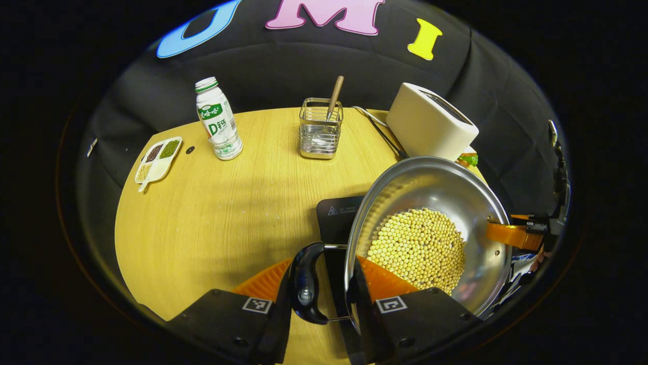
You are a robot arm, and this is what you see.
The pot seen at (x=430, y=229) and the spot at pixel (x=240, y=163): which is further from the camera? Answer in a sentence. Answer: In this photo, of the pot seen at (x=430, y=229) and the spot at pixel (x=240, y=163), the more distant one is the spot at pixel (x=240, y=163).
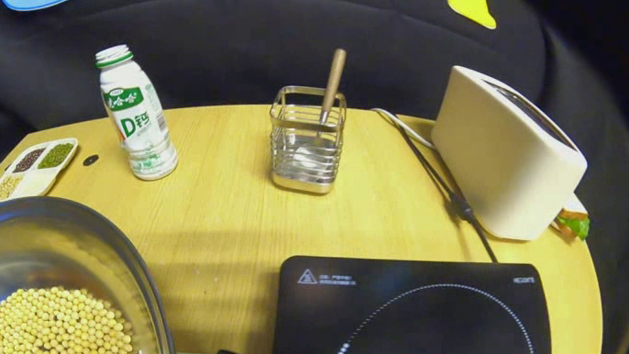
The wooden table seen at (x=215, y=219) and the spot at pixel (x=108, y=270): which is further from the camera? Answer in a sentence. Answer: In this photo, of the wooden table seen at (x=215, y=219) and the spot at pixel (x=108, y=270), the more distant one is the wooden table seen at (x=215, y=219).
